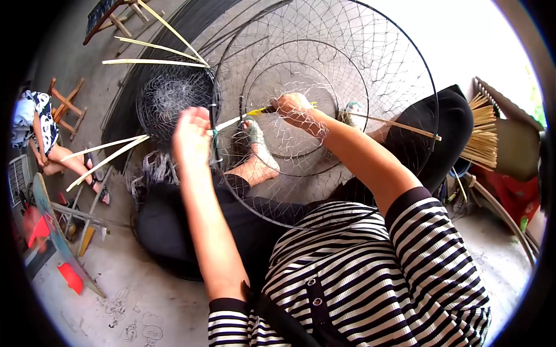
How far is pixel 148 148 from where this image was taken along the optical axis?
0.59 meters

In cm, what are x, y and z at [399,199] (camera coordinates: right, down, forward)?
(14.9, 3.3, 18.3)

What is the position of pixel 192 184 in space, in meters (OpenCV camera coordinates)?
(-0.151, 0.020, 0.285)

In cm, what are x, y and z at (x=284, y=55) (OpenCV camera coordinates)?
(1.5, -40.9, 52.2)

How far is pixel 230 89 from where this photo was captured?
22.20 inches

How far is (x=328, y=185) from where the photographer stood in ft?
1.98

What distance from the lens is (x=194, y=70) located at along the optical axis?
0.47 metres

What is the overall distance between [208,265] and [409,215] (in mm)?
315

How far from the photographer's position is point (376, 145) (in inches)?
9.67

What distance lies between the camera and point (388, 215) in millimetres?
198

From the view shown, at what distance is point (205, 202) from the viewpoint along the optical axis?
286mm

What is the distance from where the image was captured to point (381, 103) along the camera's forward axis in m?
0.33

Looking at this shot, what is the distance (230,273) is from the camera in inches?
10.86
